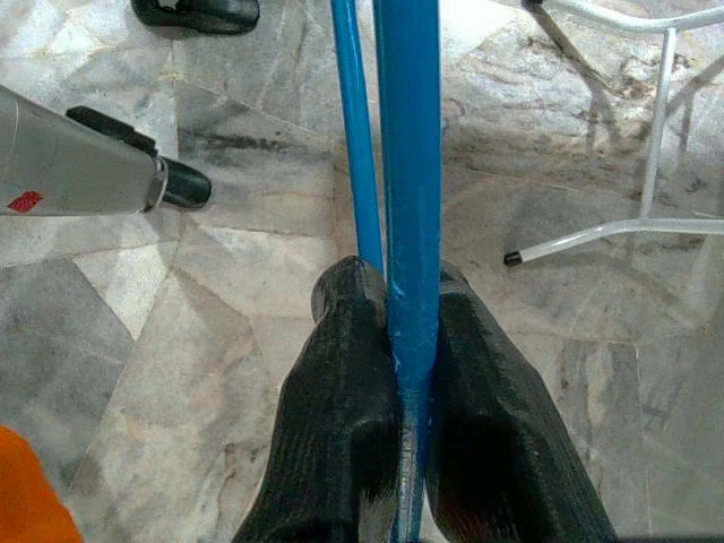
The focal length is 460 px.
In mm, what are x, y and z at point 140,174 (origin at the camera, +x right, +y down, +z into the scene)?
(-244, -102, 513)

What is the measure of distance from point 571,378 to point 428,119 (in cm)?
102.2

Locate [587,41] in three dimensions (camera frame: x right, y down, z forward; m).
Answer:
(0.430, -0.426, 0.868)

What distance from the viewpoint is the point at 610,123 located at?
0.899 m

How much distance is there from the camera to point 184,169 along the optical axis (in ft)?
2.308

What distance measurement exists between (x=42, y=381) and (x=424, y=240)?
2.944 ft

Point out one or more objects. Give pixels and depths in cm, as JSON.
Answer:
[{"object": "thick bar", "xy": [407, 148], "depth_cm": 6.1}]

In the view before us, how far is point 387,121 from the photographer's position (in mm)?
62

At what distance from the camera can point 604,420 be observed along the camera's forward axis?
98.6cm

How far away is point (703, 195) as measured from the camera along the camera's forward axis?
960 mm

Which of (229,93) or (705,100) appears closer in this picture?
(229,93)

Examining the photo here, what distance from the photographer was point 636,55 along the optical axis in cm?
89.1

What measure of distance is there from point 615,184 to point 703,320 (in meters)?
0.379

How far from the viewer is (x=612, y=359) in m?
0.968

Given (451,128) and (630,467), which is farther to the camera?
(630,467)

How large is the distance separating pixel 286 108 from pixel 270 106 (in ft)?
0.085

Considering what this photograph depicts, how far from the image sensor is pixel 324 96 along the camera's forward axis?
780 millimetres
